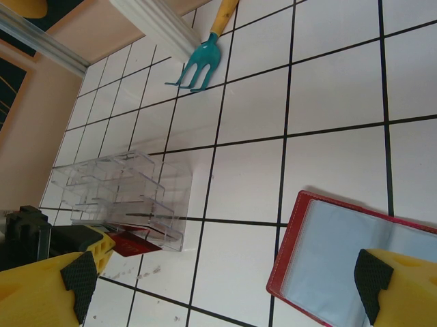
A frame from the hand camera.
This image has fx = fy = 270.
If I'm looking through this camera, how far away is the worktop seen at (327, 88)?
roughly 0.295 m

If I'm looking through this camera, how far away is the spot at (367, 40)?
roughly 0.287 m

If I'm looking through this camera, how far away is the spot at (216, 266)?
roughly 0.303 m

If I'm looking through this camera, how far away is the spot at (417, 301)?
roughly 0.065 m

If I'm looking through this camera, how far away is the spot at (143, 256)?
roughly 0.375 m

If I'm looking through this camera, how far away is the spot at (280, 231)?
roughly 0.273 m

